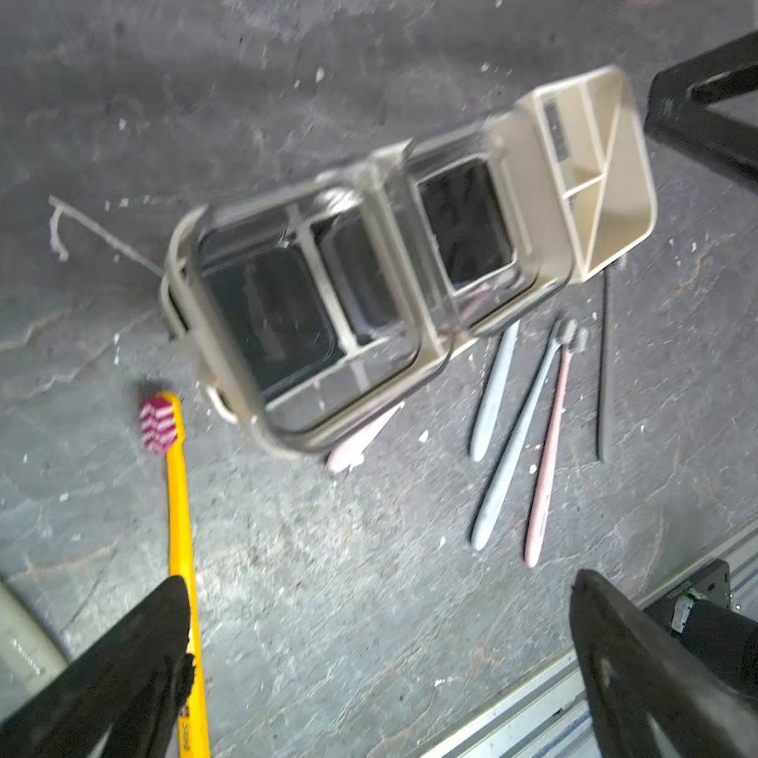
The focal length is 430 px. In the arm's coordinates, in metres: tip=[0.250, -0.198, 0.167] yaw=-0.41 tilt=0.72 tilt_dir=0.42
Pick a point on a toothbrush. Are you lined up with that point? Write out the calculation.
Toothbrush: pixel (541, 503)
Where the gripper would land, going straight down: (235, 473)
Offset right in the picture ~ 0.235 m
Offset up in the picture ~ -0.046 m
Picture right, in the arm's axes = (cos(yaw), sin(yaw)) = (cos(-0.41), sin(-0.41)) = (0.917, -0.399)
Picture up, in the arm's axes = (-sin(yaw), cos(yaw)) = (0.399, 0.917)
Move = offset right * picture right + offset up * picture up = 0.235 * (0.917, -0.399) + (-0.046) * (0.399, 0.917) = (0.197, -0.136) m
Goal = tip + move = (0.250, -0.198) + (0.197, -0.136) = (0.447, -0.334) m
Length of the move = sqrt(0.197**2 + (-0.136)**2) = 0.239 m
Lined up (within 0.02 m)? 0.239 >= 0.02, so no
